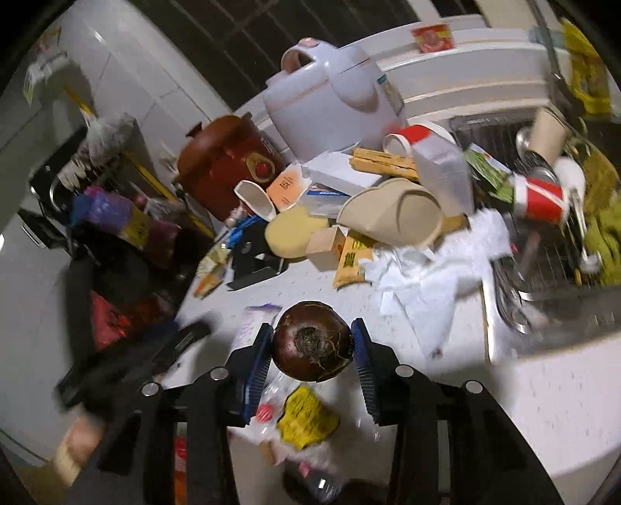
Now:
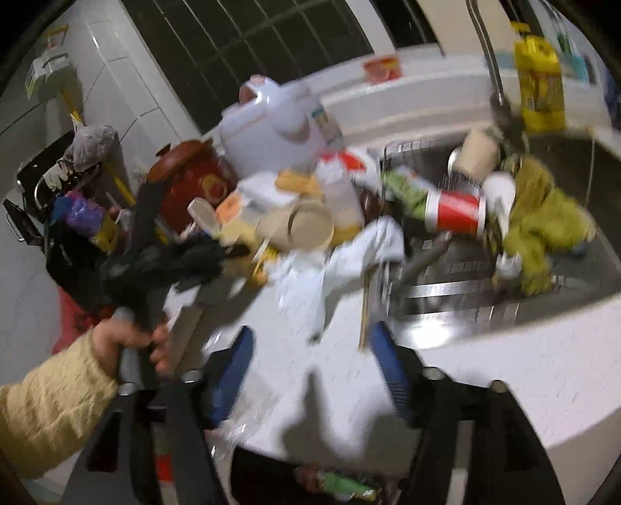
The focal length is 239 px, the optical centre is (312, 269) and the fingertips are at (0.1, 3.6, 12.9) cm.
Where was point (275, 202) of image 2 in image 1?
[355, 184]
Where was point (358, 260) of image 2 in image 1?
[477, 256]
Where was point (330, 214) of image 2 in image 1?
[437, 200]
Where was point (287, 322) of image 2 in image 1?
[396, 331]
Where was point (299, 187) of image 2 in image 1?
[380, 165]
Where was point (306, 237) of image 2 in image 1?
[416, 228]
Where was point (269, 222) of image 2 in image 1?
[359, 207]
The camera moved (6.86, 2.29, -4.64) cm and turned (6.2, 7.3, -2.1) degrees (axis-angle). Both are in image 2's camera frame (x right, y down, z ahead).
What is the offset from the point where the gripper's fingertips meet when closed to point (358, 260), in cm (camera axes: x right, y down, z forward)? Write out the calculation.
In image 1: (477, 256)
Lens distortion: too large to triangulate
Depth ≈ 20.4 cm
Right of the camera = (x − centre x) × depth ÷ focal length = (358 − 312) × 20.4 ÷ 239 = 3.9 cm
Down from the camera = (y − centre y) × depth ÷ focal length = (260 − 269) × 20.4 ÷ 239 = -0.8 cm
From the fingertips = (right, down, depth) − fingertips = (3.9, -0.8, 20.4) − (0.1, 3.6, 12.9) = (3.8, -4.4, 7.5) cm
Between the fingers? no
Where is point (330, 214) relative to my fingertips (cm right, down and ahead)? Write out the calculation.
In image 1: (437, 200)
Lens distortion: too large to triangulate
Depth ≈ 24.6 cm
Right of the camera = (x − centre x) × depth ÷ focal length = (330 − 312) × 24.6 ÷ 239 = 1.9 cm
Down from the camera = (y − centre y) × depth ÷ focal length = (214 − 269) × 24.6 ÷ 239 = -5.7 cm
From the fingertips = (right, down, depth) − fingertips = (1.9, -5.7, 24.6) − (0.1, 3.6, 12.9) = (1.8, -9.3, 11.7) cm
Between the fingers? no
